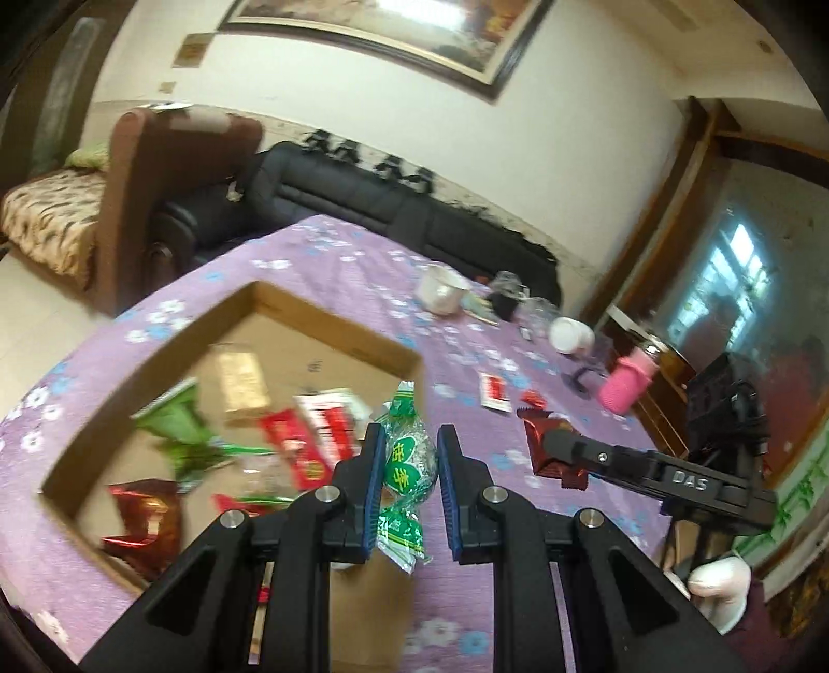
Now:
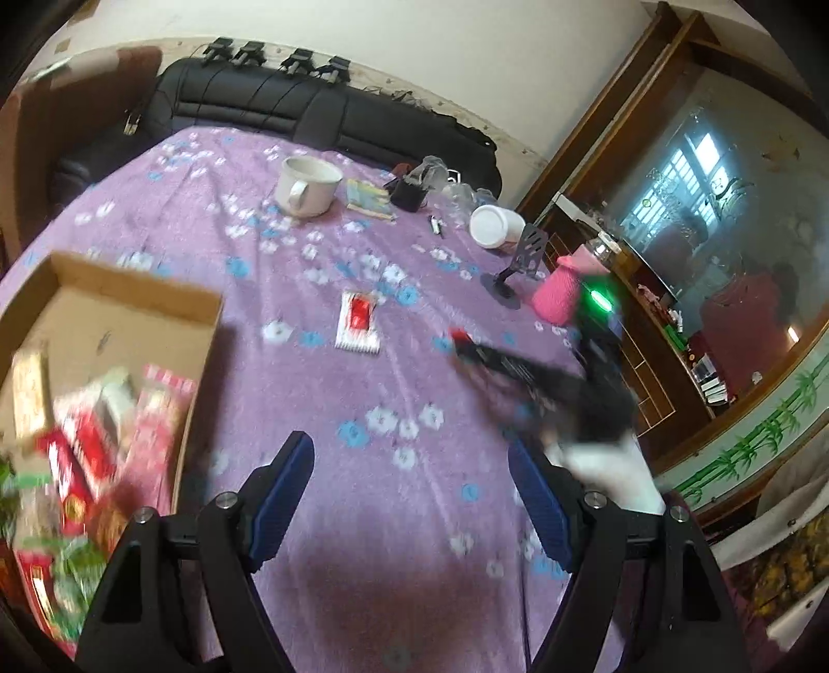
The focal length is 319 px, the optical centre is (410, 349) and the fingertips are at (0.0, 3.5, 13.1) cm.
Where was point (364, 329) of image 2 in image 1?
[498, 398]
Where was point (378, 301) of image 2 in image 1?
[502, 382]
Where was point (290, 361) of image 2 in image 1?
[458, 411]
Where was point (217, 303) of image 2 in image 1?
[414, 360]
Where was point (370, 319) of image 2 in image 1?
[501, 393]
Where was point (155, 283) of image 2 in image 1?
[365, 336]
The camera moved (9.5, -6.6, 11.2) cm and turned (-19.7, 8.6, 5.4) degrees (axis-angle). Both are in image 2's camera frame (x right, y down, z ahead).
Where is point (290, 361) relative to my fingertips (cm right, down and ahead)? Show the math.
In image 1: (458, 411)
Lens distortion: small
With the camera's turn undone = (458, 411) rotated by (19.7, -8.6, -5.4) degrees = (410, 298)
Parallax in x = 410 - 290 = 120 px
Pixels from centre = 410 - 410 = 0 px
Depth = (focal length * move right - pixels from centre * move ahead) / parallax = (319 * 9.5 - 0 * 11.2) / 120 = (3030.5 - 0) / 120 = 3030.5 / 120 = 25.3 cm
Right of the camera: about -10.0 cm
Down from the camera: about 1.0 cm
From the fingertips = (right, down, depth) - fingertips = (-10.0, 1.0, 25.3) - (0.0, 3.5, 13.1) = (-10.0, -2.5, 12.2) cm
Would closing now pinch that exact spot? no
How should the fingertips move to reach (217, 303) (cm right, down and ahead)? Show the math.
In image 1: (414, 360)
Lens distortion: too large to triangulate
Depth: about 20.4 cm
Right of the camera: about -14.3 cm
Down from the camera: about -3.4 cm
From the fingertips = (right, down, depth) - fingertips = (-14.3, -3.4, 20.4) - (0.0, 3.5, 13.1) = (-14.3, -6.9, 7.3) cm
Would closing now pinch that exact spot? no
